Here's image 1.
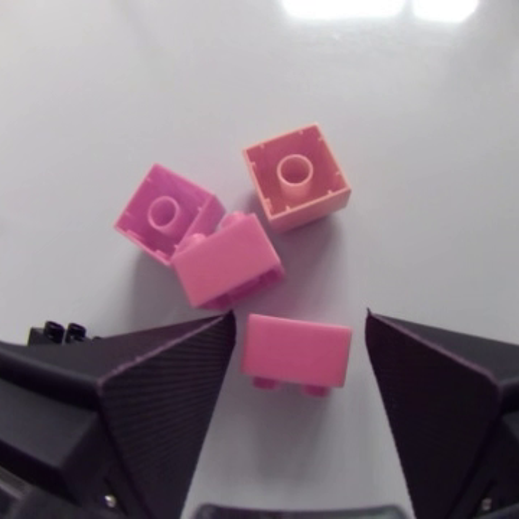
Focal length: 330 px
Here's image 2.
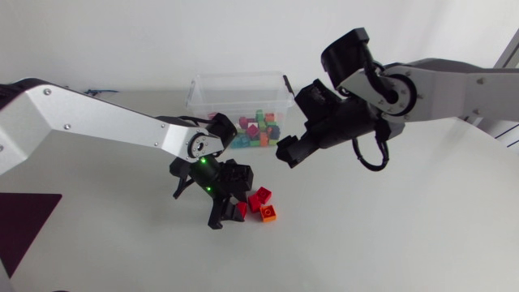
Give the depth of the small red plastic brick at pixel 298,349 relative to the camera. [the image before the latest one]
roughly 9.3 cm
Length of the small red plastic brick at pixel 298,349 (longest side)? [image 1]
roughly 3.2 cm
